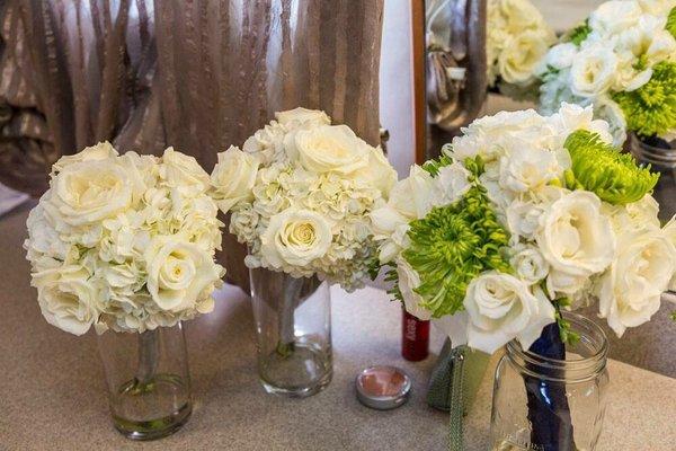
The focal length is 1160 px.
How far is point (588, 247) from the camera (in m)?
0.960
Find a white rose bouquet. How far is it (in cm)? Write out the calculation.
Location: (526, 230)
Edge pixels: (380, 241), (673, 223)
Size in pixels = √((673 − 380)² + (241 − 223)²) = 294 px
Physical size ≈ 24.7 cm
Distance = focal length × physical size ÷ size in pixels = 1160 × 24.7 ÷ 294 = 97.5 cm
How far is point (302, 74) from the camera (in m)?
1.277
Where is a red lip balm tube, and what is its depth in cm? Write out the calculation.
Location: (414, 337)
Edge pixels: (405, 309), (417, 361)
Size in pixels = √((417 − 405)² + (361 − 309)²) = 53 px
Physical size ≈ 6.1 cm
Distance = focal length × physical size ÷ size in pixels = 1160 × 6.1 ÷ 53 = 133.5 cm
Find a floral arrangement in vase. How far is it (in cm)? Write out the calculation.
Location: (130, 271)
Edge pixels: (109, 144), (152, 438)
Size in pixels = √((152 − 109)² + (438 − 144)²) = 297 px
Physical size ≈ 27.8 cm
Distance = focal length × physical size ÷ size in pixels = 1160 × 27.8 ÷ 297 = 108.6 cm
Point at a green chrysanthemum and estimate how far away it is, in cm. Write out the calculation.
Location: (455, 250)
Edge pixels: (424, 307), (485, 192)
Size in pixels = √((485 − 424)² + (307 − 192)²) = 130 px
Physical size ≈ 11.0 cm
Distance = focal length × physical size ÷ size in pixels = 1160 × 11.0 ÷ 130 = 98.2 cm
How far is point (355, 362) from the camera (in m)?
1.345
